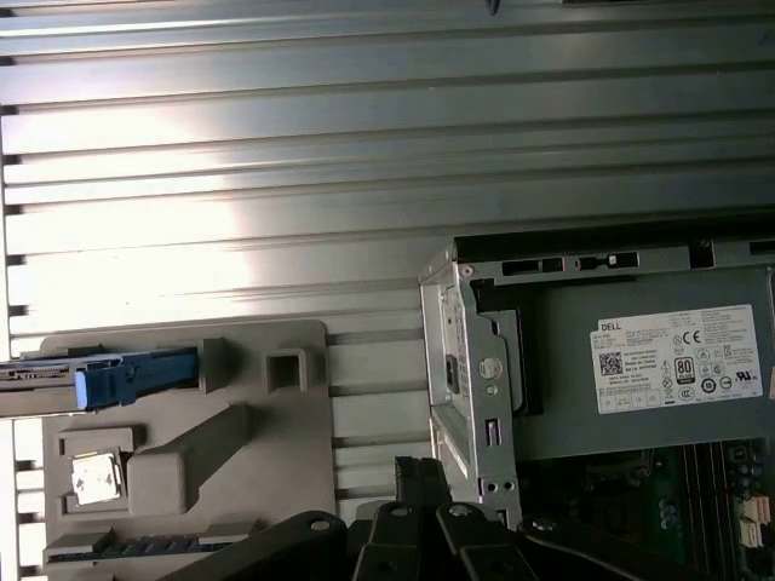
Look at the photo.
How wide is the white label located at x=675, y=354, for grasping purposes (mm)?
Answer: 42 mm.
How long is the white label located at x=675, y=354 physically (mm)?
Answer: 78 mm.
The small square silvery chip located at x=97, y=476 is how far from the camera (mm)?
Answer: 347 mm.
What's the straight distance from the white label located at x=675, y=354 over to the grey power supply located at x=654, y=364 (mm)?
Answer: 11 mm.
